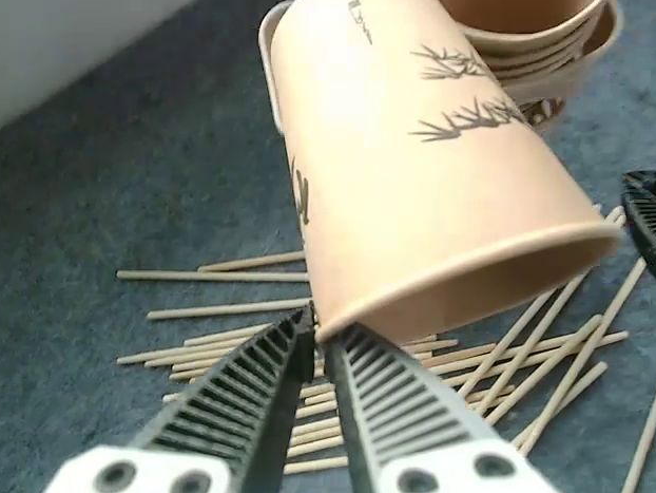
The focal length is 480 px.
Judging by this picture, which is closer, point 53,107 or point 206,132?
point 206,132

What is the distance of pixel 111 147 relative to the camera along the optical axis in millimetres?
421

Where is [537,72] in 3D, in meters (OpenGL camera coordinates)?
(0.086, 0.071, -0.196)

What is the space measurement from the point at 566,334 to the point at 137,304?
1.023 feet

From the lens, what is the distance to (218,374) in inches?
4.01

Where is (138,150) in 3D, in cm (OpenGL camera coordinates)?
(-16.4, 8.3, -41.5)

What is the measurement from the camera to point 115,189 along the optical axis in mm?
408

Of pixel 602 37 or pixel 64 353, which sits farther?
pixel 64 353

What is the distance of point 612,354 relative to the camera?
0.305 metres

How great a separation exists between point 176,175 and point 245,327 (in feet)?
0.474

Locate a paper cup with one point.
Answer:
(436, 165)

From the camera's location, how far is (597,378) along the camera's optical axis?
302mm

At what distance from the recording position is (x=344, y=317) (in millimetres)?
107

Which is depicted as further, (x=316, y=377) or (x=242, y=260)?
(x=242, y=260)

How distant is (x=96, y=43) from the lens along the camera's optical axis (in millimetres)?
436

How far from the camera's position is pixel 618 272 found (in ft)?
1.037

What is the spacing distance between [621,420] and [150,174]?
38.9 cm

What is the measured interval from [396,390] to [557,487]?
0.849ft
